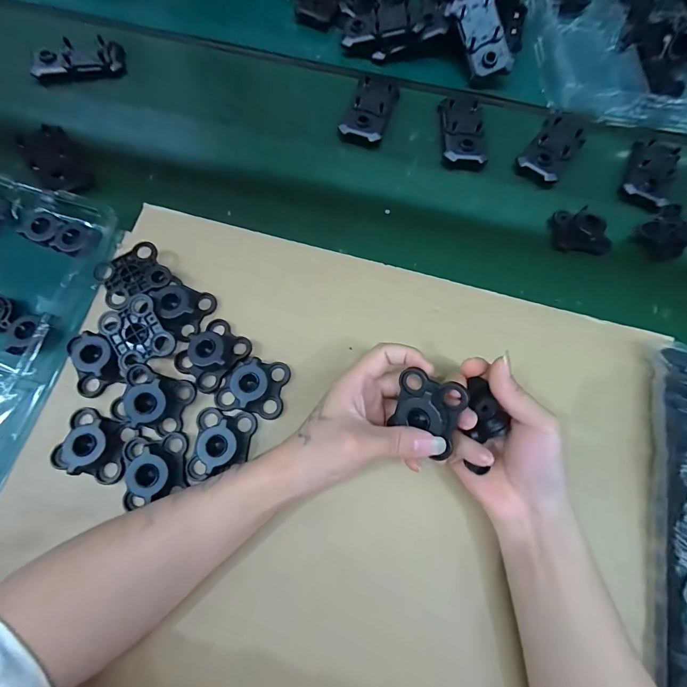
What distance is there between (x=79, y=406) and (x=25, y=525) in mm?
98

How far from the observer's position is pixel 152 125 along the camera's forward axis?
1.432 ft

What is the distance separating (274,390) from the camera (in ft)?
1.032

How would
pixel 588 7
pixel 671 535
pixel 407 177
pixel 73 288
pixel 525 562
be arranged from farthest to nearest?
pixel 588 7 → pixel 407 177 → pixel 73 288 → pixel 671 535 → pixel 525 562

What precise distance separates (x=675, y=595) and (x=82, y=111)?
29.96 inches

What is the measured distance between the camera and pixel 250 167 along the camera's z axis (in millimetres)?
426

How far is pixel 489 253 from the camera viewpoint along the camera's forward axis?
1.307 ft

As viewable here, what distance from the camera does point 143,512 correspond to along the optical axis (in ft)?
0.817

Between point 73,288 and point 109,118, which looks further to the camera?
point 109,118

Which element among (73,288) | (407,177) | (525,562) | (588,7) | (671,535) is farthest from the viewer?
(588,7)

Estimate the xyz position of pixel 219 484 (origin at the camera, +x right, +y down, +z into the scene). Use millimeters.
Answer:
(-88, 100, 247)

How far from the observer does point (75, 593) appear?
0.221 metres

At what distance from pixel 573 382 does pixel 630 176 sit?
29.1 centimetres

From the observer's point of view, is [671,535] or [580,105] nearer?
[671,535]

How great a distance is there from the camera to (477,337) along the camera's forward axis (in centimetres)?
34.3

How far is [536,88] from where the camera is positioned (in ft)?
1.493

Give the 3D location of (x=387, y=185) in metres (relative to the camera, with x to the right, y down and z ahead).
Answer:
(0.052, -0.188, 0.415)

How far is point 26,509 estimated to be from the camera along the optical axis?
28.4 cm

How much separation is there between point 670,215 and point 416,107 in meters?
0.322

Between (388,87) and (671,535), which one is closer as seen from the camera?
(671,535)

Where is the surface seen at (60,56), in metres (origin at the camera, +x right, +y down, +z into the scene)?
(-0.353, -0.358, 0.436)

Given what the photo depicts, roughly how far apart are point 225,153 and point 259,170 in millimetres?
50

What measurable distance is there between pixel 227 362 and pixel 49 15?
51.3 centimetres
